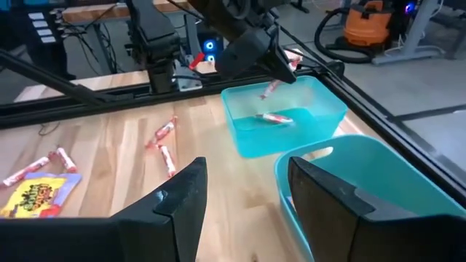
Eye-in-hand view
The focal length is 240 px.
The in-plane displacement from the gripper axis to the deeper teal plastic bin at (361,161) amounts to 0.162 m right and 0.093 m down.
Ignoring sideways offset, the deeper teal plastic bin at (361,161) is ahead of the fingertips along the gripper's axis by 0.183 m.
